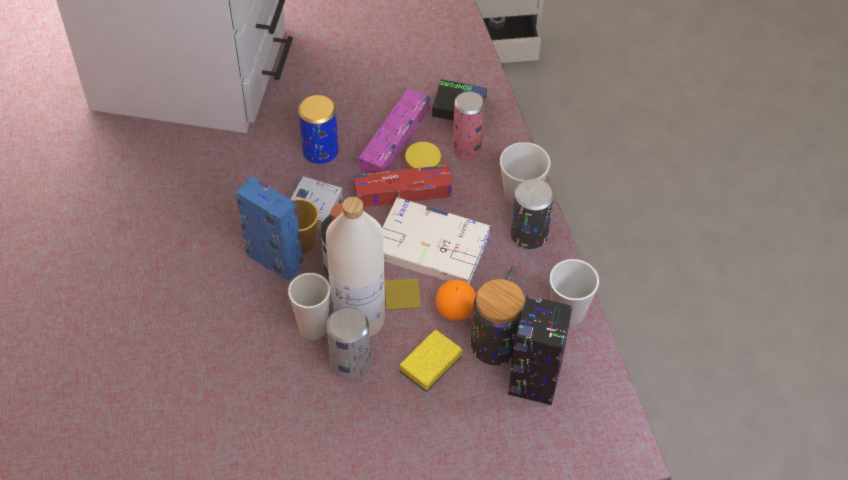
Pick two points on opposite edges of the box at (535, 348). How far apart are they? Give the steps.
Real size ≈ 7.4 cm
Opposite edges: (514, 344), (562, 355)
Size in pixels = √((562 - 514)² + (355 - 344)²) = 49 px
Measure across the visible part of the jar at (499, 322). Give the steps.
Real size ≈ 7.0 cm
Opposite edges: (473, 317), (517, 326)
Size in pixels = √((517 - 473)² + (326 - 317)²) = 45 px
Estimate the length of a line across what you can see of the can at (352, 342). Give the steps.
Real size ≈ 6.4 cm
Opposite edges: (328, 343), (369, 342)
Size in pixels = √((369 - 328)² + (343 - 342)²) = 41 px
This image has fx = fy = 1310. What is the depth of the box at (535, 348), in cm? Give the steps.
Distance from the camera = focal length · real size / size in pixels = 1310 · 7.4 / 49 = 197.8 cm
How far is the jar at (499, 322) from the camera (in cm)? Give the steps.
Distance from the camera = focal length · real size / size in pixels = 1310 · 7.0 / 45 = 203.8 cm
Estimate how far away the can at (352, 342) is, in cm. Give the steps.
Distance from the camera = focal length · real size / size in pixels = 1310 · 6.4 / 41 = 204.5 cm
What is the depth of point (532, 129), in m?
3.228
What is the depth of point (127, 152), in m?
2.390
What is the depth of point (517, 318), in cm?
204.2
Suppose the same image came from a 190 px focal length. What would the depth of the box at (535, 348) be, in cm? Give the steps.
Distance from the camera = focal length · real size / size in pixels = 190 · 7.4 / 49 = 28.7 cm
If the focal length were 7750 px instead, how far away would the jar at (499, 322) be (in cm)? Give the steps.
Distance from the camera = focal length · real size / size in pixels = 7750 · 7.0 / 45 = 1205.6 cm
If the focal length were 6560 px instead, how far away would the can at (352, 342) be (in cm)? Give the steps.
Distance from the camera = focal length · real size / size in pixels = 6560 · 6.4 / 41 = 1024.0 cm
